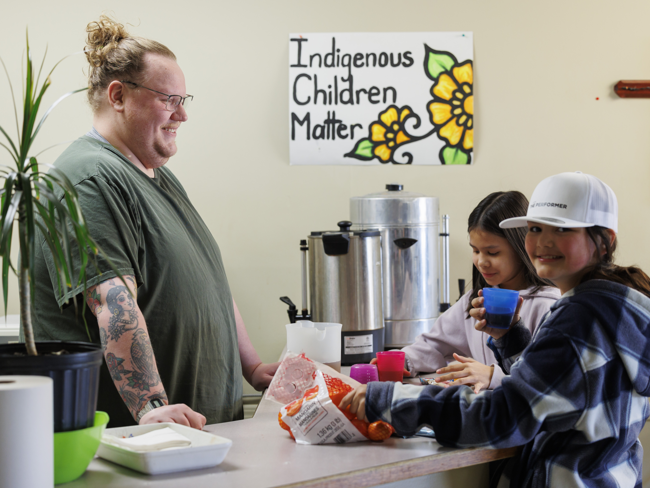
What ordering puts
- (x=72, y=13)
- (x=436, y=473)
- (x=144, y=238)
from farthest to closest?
(x=72, y=13) → (x=144, y=238) → (x=436, y=473)

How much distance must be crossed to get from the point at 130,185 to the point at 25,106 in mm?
491

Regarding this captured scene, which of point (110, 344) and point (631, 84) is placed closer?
point (110, 344)

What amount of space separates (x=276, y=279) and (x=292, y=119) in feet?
2.20

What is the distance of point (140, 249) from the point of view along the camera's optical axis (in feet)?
4.02

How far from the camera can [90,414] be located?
31.8 inches

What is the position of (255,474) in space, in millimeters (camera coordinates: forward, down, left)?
(849, 338, 101)

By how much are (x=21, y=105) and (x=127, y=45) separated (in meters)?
1.37

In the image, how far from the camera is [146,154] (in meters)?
1.41

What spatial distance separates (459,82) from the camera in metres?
2.39

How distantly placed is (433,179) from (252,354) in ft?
3.87

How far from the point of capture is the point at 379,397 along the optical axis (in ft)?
3.19

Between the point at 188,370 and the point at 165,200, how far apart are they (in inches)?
16.1

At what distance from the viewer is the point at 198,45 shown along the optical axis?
238 cm

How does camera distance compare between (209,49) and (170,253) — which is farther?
(209,49)

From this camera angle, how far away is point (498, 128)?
7.98ft

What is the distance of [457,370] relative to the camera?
1.34 meters

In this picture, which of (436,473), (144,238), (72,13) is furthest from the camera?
(72,13)

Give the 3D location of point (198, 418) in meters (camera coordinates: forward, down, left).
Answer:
(1.05, 0.32, 0.23)

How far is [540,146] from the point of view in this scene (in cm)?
244

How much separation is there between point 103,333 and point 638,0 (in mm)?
2484

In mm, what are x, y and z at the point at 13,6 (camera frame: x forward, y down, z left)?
(2350, -959, 1256)
